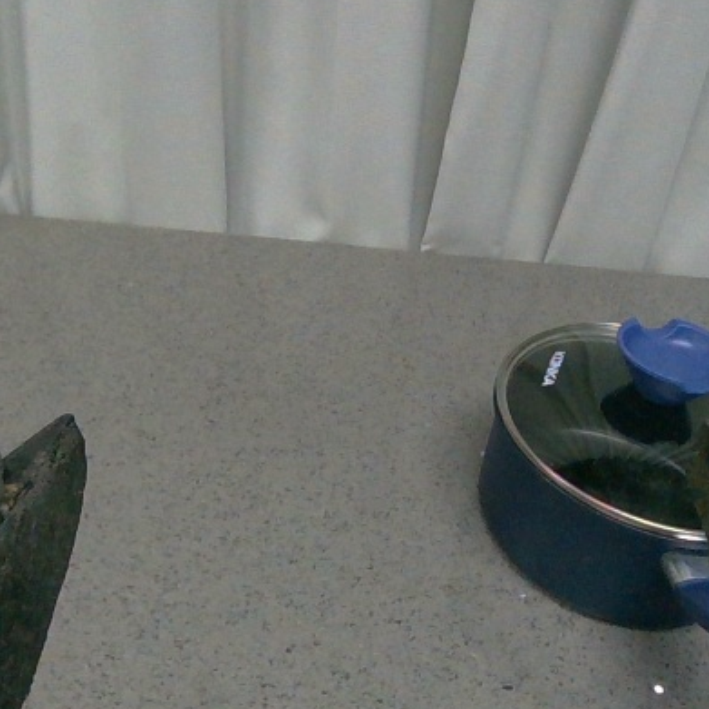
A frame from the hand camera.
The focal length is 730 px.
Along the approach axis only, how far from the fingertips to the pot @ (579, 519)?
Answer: Still 18.1 cm.
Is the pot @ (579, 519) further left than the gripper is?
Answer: no
